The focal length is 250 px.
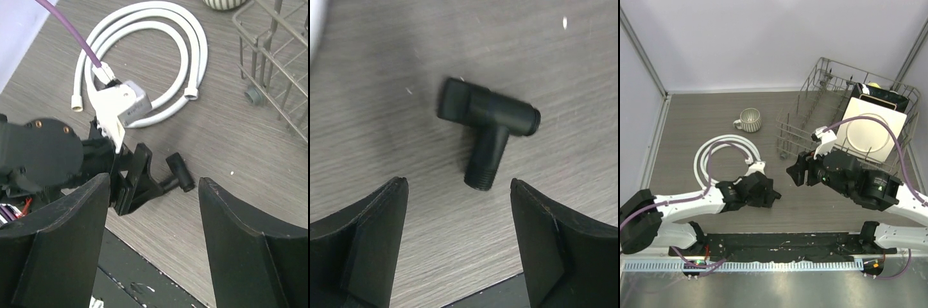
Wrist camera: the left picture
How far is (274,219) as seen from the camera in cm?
8.3

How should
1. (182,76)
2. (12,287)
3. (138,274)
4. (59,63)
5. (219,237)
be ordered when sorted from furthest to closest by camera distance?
(59,63) > (182,76) > (138,274) > (219,237) > (12,287)

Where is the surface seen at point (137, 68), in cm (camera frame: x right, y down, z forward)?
(-3.4, -17.1, 50.1)

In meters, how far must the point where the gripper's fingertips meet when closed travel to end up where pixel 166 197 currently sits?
0.276

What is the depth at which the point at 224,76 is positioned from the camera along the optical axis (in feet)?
1.420

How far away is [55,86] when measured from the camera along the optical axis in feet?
1.855

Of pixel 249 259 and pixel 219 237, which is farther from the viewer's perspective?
pixel 219 237

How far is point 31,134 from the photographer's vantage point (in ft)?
0.637

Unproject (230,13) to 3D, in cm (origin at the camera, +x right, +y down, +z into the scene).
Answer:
(14.1, -25.8, 45.7)

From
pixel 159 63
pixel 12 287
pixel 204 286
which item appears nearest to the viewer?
pixel 12 287

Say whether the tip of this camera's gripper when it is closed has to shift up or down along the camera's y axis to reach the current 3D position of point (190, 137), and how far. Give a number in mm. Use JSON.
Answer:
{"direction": "up", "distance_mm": 47}

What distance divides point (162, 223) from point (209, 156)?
13.5 centimetres

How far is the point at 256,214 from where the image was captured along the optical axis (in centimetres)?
8.8

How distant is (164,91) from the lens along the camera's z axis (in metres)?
0.467

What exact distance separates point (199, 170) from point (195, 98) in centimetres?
12.4

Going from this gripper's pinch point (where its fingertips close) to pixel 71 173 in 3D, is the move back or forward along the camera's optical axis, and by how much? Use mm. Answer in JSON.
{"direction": "forward", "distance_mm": 59}

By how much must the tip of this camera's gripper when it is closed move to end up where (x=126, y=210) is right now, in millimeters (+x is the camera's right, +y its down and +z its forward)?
(-34, 54, 171)

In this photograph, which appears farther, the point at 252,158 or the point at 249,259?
the point at 252,158

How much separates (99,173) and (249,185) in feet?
0.749

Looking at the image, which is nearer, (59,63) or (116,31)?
(116,31)

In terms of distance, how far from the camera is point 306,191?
0.350 m

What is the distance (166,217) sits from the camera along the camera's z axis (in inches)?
16.18

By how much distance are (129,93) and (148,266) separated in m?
0.281

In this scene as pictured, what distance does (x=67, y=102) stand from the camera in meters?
0.543

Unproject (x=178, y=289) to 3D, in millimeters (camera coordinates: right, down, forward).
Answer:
(38, 205, 379)

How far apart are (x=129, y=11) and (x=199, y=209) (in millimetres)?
432

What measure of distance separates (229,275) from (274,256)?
3.9 centimetres
